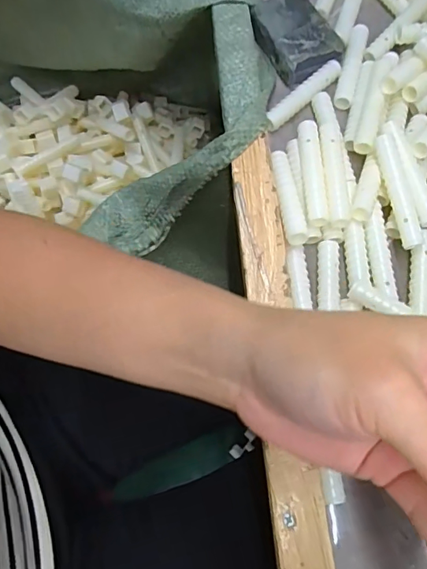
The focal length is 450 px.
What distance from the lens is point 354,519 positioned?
0.839 feet

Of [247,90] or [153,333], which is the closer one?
[153,333]

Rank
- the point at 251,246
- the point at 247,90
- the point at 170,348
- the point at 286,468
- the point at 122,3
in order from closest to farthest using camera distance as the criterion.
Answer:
1. the point at 170,348
2. the point at 286,468
3. the point at 251,246
4. the point at 247,90
5. the point at 122,3

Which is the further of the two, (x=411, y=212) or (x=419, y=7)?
(x=419, y=7)

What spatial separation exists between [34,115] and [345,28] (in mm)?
377

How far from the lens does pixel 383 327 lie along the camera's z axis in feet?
0.532

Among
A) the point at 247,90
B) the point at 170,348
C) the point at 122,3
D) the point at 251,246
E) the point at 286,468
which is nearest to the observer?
the point at 170,348

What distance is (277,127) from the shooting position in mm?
337

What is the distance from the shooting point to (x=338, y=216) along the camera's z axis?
0.288 meters

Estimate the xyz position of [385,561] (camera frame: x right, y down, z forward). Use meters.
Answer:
(0.095, 0.154, 0.248)

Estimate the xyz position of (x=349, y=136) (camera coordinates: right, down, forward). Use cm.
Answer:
(10.1, -11.0, 32.3)

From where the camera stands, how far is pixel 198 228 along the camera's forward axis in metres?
0.386

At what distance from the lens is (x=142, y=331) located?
20.8 cm

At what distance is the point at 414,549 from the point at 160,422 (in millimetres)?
251

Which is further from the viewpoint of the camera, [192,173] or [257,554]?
[257,554]

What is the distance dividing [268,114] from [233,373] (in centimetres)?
22.4

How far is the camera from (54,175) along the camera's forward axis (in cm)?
54.5

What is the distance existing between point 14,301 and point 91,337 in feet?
0.169

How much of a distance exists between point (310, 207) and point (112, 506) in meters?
0.329

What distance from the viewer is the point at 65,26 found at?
1.581 feet

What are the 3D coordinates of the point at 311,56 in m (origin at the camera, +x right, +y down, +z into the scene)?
(0.076, -0.177, 0.340)

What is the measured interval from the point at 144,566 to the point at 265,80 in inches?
16.64

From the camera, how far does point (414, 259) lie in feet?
0.968
